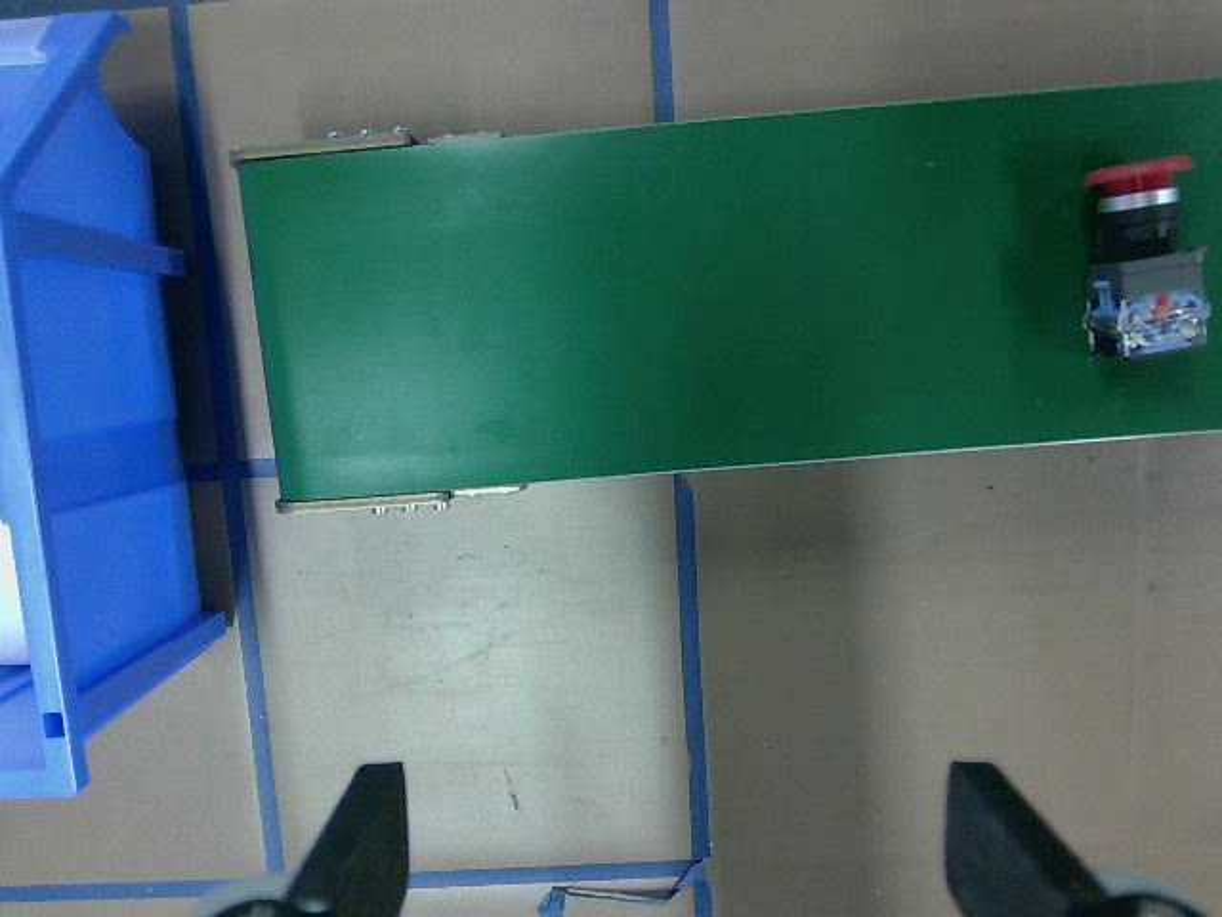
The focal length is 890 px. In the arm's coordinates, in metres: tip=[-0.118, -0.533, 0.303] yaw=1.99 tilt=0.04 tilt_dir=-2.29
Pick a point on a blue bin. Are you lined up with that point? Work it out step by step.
Blue bin: pixel (96, 514)
Where the gripper would land: (653, 524)
Gap right in the picture ~ -0.242 m
Gap up in the picture ~ 0.022 m
Picture right, in the arm's axes = (cos(yaw), sin(yaw)) = (cos(1.99), sin(1.99)) = (-0.407, 0.913)
Picture up, in the arm's axes = (-sin(yaw), cos(yaw)) = (-0.913, -0.407)
Move = gap right * picture right + gap up * picture up = -0.242 * (-0.407, 0.913) + 0.022 * (-0.913, -0.407) = (0.078, -0.230) m
Target = tip + move = (-0.118, -0.533) + (0.078, -0.230) = (-0.040, -0.763) m
Length of the move = sqrt(0.078**2 + (-0.230)**2) = 0.243 m
Lined up (within 0.02 m)? 0.243 >= 0.02, so no
